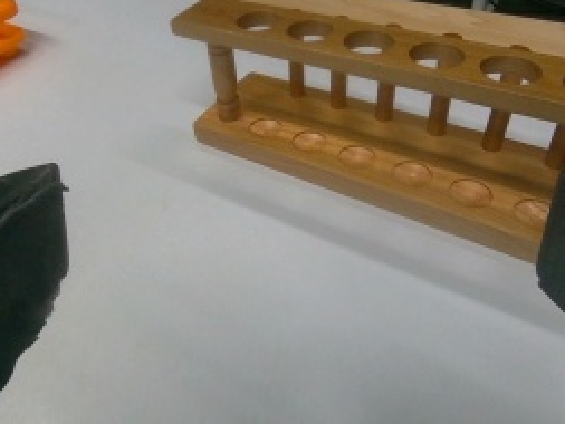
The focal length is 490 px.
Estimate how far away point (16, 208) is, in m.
0.07
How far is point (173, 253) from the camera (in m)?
0.25
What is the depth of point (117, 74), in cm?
39.1
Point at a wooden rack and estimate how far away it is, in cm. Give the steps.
Pixel: (458, 177)
Edges: (426, 222), (457, 37)
Size in the image = sqrt((457 - 426)**2 + (222 - 37)**2) = 188 px
Physical size ~ 9.0 cm
Distance = focal length * physical size / size in the image = 490 * 9.0 / 188 = 23.5 cm
